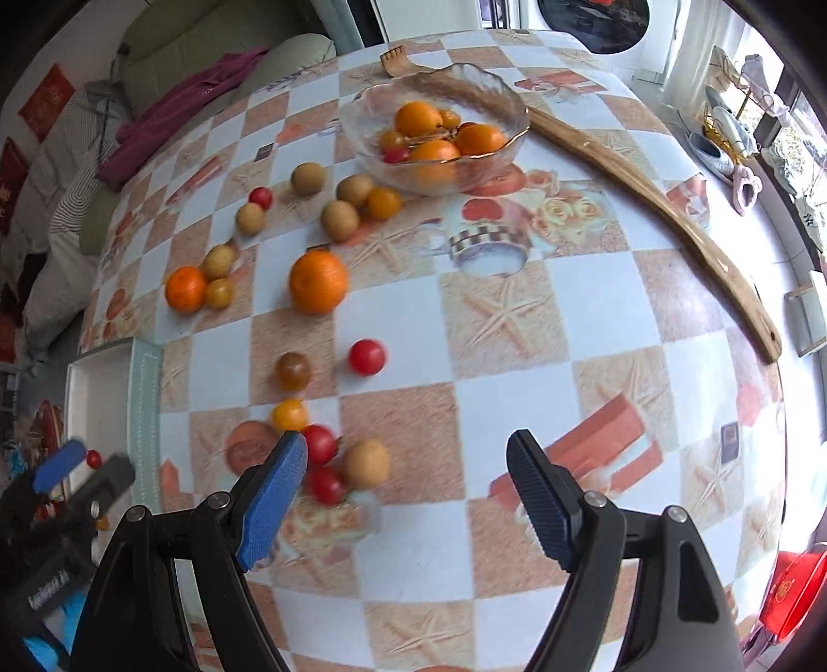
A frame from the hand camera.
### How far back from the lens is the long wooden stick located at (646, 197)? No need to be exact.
15cm

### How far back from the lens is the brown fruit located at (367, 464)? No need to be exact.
14cm

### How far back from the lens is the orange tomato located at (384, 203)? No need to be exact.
19cm

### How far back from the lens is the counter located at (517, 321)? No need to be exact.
17cm

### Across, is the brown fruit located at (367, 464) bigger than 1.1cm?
Yes

